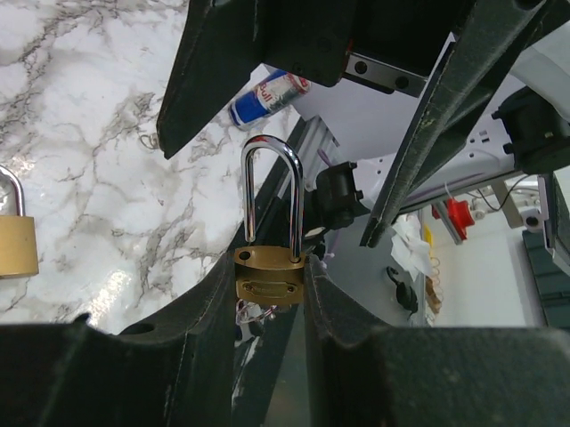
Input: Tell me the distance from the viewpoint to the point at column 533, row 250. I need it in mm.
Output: Approximately 2411 millimetres.
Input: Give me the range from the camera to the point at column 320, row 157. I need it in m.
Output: Approximately 0.763 metres.
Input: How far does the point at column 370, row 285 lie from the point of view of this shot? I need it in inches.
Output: Approximately 29.9 inches.
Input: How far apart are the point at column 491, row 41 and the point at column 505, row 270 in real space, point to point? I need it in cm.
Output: Approximately 283.6 centimetres.
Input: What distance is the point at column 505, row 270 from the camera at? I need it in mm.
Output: Approximately 2465 millimetres.
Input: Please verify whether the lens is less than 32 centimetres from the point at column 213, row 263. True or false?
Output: False.
